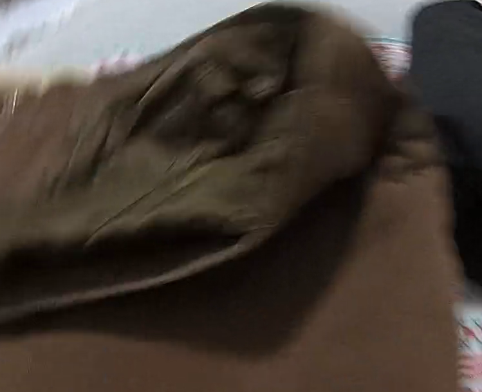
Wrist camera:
the depth at the point at [349, 284]? Roughly is fine. Answer: Approx. 145 millimetres
the depth at the point at [50, 370]? Roughly is fine. Answer: Approx. 129 millimetres
the depth at the point at [53, 348]? Roughly is fine. Answer: Approx. 135 millimetres
the depth at the point at [262, 367]? Roughly is fine. Answer: Approx. 126 millimetres
the depth at the point at [22, 302]? Roughly is fine. Answer: Approx. 139 millimetres
